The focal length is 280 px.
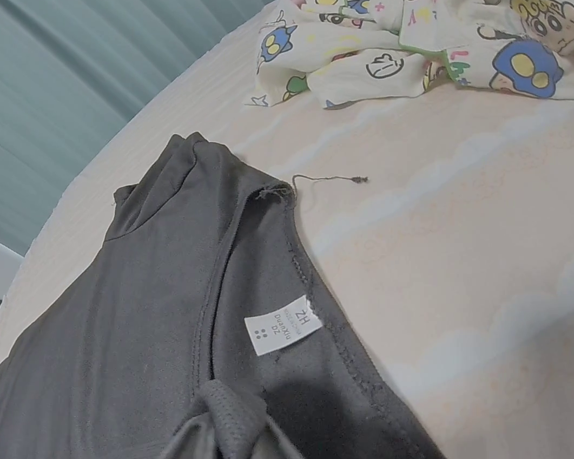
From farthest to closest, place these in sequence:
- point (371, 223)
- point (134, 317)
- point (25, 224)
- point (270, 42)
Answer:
point (25, 224) > point (270, 42) > point (134, 317) > point (371, 223)

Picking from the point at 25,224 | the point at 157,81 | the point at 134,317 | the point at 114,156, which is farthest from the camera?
the point at 25,224

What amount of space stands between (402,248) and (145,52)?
60.28 inches

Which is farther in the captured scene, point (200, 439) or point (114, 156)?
point (114, 156)

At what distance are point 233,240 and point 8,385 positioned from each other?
441mm

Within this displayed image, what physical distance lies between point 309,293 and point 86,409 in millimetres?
188

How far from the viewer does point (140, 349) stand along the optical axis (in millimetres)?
159

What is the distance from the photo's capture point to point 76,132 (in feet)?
4.304

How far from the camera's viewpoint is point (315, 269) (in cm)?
13.4

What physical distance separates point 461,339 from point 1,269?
278.4 cm

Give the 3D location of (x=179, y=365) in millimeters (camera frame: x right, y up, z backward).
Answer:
(-57, -75, -135)

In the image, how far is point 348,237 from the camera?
0.462 feet

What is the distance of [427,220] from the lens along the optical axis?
0.125 metres

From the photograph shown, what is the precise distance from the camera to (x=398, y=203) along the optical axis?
0.138 metres

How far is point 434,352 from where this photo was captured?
0.092 metres

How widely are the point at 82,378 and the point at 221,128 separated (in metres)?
0.302

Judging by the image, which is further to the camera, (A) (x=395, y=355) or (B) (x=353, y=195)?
(B) (x=353, y=195)

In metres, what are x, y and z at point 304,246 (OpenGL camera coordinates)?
(0.010, -0.009, -0.150)

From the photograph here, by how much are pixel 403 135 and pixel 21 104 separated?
6.276 ft

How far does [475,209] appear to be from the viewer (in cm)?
11.6

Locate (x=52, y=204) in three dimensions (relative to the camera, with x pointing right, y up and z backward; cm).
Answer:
(-166.9, 23.7, -158.4)

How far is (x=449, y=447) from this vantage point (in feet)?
0.229

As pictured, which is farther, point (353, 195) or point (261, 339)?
point (353, 195)
